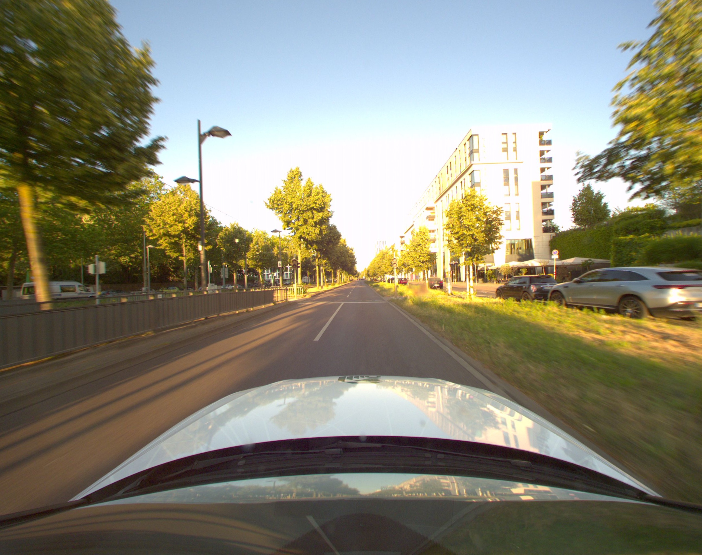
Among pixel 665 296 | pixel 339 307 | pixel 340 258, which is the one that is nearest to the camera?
pixel 665 296

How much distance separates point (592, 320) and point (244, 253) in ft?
120

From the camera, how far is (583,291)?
942cm

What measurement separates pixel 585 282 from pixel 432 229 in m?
58.0

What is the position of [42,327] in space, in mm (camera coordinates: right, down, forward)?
(-4845, 790, 4062)

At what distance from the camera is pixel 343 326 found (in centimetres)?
843

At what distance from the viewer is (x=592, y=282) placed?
29.8ft

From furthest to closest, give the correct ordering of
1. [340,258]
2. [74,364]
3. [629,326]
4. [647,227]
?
[340,258] > [647,227] > [629,326] > [74,364]

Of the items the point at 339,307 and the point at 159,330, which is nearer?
the point at 159,330

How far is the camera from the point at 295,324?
9.00 m

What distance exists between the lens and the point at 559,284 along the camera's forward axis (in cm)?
1068

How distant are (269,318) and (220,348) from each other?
455cm

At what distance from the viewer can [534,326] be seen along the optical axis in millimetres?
6553

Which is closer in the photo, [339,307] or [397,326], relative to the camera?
[397,326]

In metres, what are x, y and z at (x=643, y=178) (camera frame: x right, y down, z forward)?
(5.52, -1.84, 5.03)

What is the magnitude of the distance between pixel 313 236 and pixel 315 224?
4.08 feet

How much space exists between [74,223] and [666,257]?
4911 cm

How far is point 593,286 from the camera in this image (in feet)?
29.7

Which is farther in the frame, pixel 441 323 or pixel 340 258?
pixel 340 258

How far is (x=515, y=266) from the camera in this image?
3490 cm

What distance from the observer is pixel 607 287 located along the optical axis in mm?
8531

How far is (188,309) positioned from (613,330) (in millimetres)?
10742

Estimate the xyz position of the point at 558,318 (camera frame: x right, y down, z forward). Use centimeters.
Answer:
(582, 119, 755)
